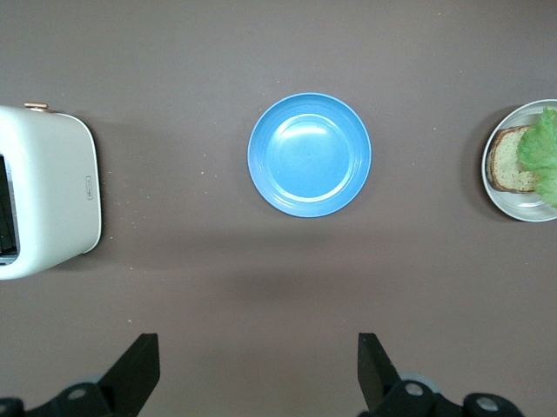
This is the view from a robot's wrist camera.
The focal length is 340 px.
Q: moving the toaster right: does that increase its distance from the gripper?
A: No
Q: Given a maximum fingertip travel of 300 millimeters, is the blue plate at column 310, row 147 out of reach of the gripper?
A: Yes
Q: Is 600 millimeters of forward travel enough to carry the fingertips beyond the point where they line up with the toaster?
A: Yes
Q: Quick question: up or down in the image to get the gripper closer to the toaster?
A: Up
